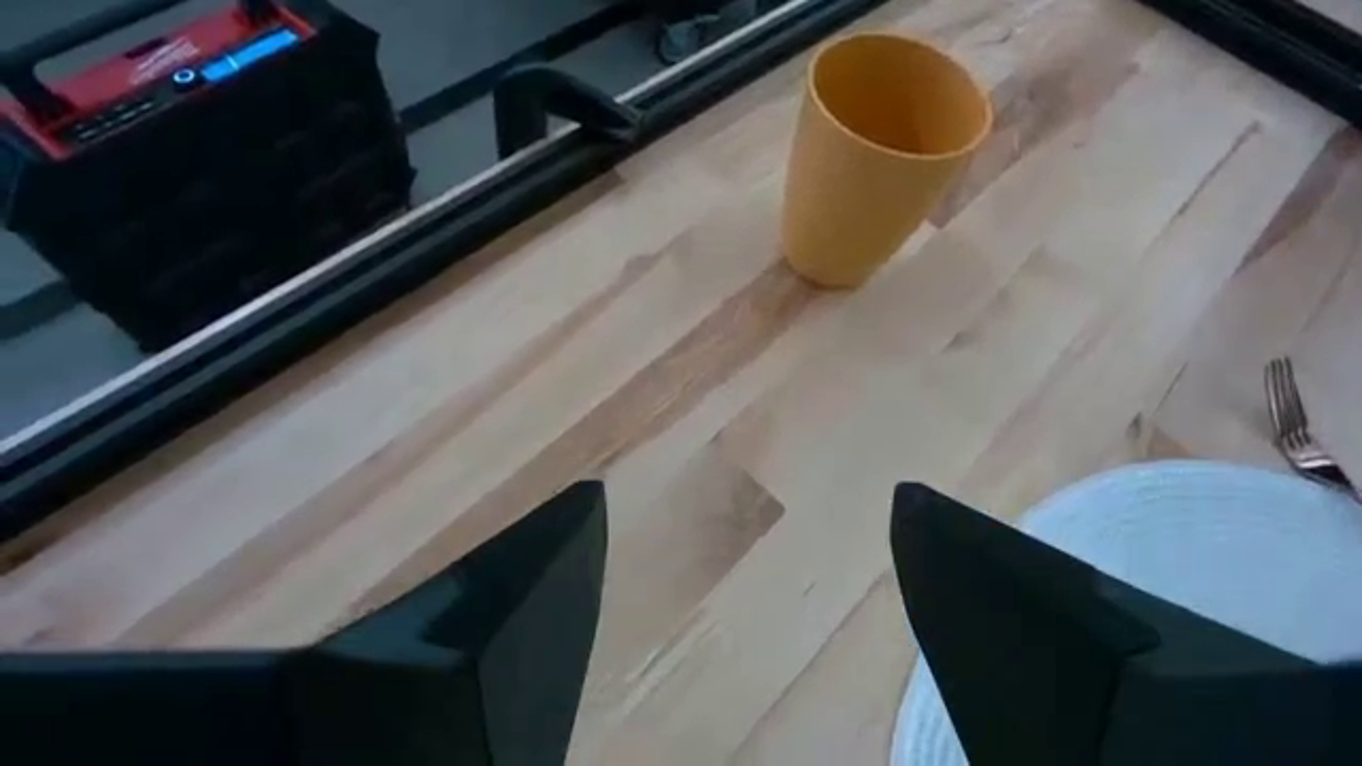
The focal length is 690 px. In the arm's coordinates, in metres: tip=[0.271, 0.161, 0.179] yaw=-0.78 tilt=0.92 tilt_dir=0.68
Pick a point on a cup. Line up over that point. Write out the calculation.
Cup: pixel (897, 113)
Where the gripper would land: (648, 692)
Gap right in the image ≈ 0.103 m
Gap up in the image ≈ 0.243 m
Image right, in the arm's axes = (cos(yaw), sin(yaw)) = (cos(-0.78), sin(-0.78)) = (0.711, -0.703)
Image up, in the arm's axes = (-sin(yaw), cos(yaw)) = (0.703, 0.711)
Move = gap right × image right + gap up × image up = 0.103 × (0.711, -0.703) + 0.243 × (0.703, 0.711) = (0.244, 0.100) m
Target = tip + move = (0.271, 0.161) + (0.244, 0.100) = (0.515, 0.261) m
Distance to move = √(0.244² + 0.100²) = 0.264 m
Lined up to begin with (within 0.02 m)? 0.264 ≥ 0.02, so no
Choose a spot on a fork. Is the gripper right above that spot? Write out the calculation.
Fork: pixel (1316, 467)
Where the gripper would land: (648, 692)
Gap right in the image ≈ 0.330 m
Gap up in the image ≈ 0.107 m
Image right, in the arm's axes = (cos(yaw), sin(yaw)) = (cos(-0.78), sin(-0.78)) = (0.711, -0.703)
Image up, in the arm's axes = (-sin(yaw), cos(yaw)) = (0.703, 0.711)
Move = gap right × image right + gap up × image up = 0.330 × (0.711, -0.703) + 0.107 × (0.703, 0.711) = (0.310, -0.156) m
Target = tip + move = (0.271, 0.161) + (0.310, -0.156) = (0.581, 0.005) m
Distance to move = √(0.310² + (-0.156)²) = 0.347 m
Lined up (within 0.02 m)? 0.347 ≥ 0.02, so no
